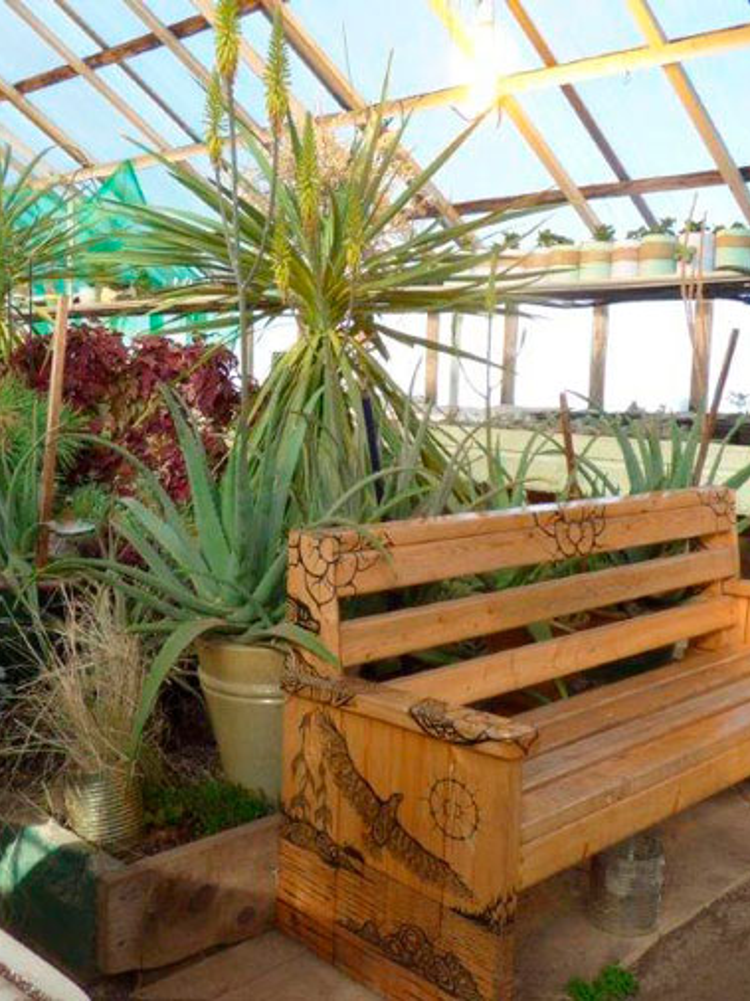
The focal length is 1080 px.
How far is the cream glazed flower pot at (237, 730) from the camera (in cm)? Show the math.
Edge pixels: (240, 642), (240, 787)
Real size ≈ 29.6 cm
Size in the image = 787 - 642 = 145 px
Distance = focal length × real size / size in the image = 1080 × 29.6 / 145 = 220.5 cm
